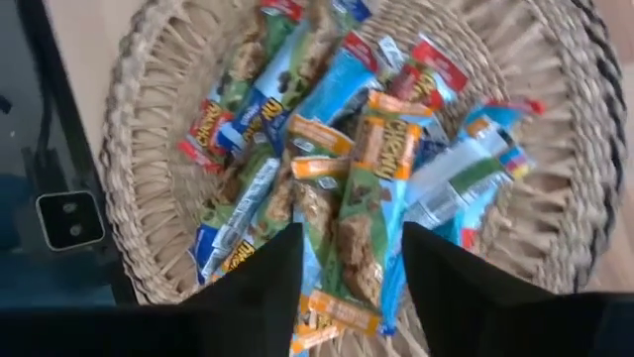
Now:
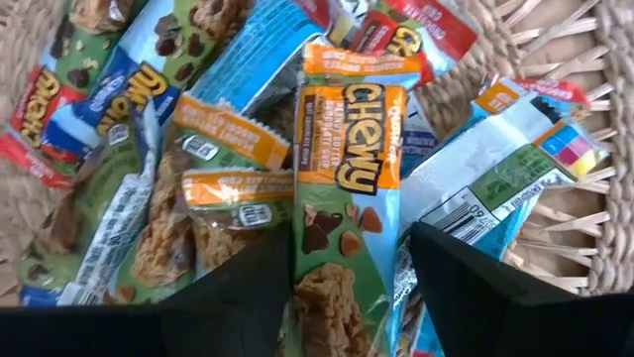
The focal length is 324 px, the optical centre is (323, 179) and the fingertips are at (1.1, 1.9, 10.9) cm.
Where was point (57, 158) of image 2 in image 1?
[216, 152]
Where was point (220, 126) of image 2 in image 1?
[314, 132]
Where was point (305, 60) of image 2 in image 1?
[369, 100]
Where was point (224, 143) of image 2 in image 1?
[316, 142]
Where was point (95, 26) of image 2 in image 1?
[242, 76]
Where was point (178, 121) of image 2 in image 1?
[291, 129]
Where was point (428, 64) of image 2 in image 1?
[440, 97]
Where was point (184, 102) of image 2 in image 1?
[295, 119]
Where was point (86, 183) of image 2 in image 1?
[246, 164]
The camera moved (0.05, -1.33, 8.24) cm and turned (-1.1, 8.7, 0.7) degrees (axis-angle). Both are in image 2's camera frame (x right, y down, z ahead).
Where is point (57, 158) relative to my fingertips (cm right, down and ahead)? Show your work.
Match in image 1: (216, 152)
Lens distortion: small
Corrected for the turn = (216, 152) rotated by (1.1, -8.7, -0.7) degrees = (157, 145)
Shift in x = 157 − 57 = 100 px
Pixels from centre = 157 − 323 = -166 px
Depth = (focal length × move right − pixels from centre × move ahead) / shift = (324 × 0.05 − (-166) × 8.24) / 100 = (16.2 − (-1367.84)) / 100 = 1384.04 / 100 = 13.8 cm
Right of the camera ≈ -11.5 cm
Down from the camera ≈ -0.9 cm
From the fingertips = (right, down, depth) − fingertips = (-11.5, -0.9, 13.8) − (1.1, 1.9, 10.9) = (-12.6, -2.8, 2.9) cm
Is that point where the fingertips would close? no
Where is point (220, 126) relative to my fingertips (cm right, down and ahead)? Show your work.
Match in image 1: (314, 132)
Lens distortion: small
Corrected for the turn = (314, 132) rotated by (1.1, -8.7, -0.7) degrees = (263, 125)
Shift in x = 263 − 220 = 43 px
Pixels from centre = 263 − 323 = -60 px
Depth = (focal length × move right − pixels from centre × move ahead) / shift = (324 × 0.05 − (-60) × 8.24) / 43 = (16.2 − (-494.4)) / 43 = 510.6 / 43 = 11.9 cm
Right of the camera = (x − centre x) × depth / focal length = (220 − 323) × 11.9 / 324 = -3.8 cm
Down from the camera = (y − centre y) × depth / focal length = (126 − 179) × 11.9 / 324 = -1.9 cm
From the fingertips = (right, down, depth) − fingertips = (-3.8, -1.9, 11.9) − (1.1, 1.9, 10.9) = (-4.9, -3.8, 1.0) cm
Is that point where the fingertips would close? no
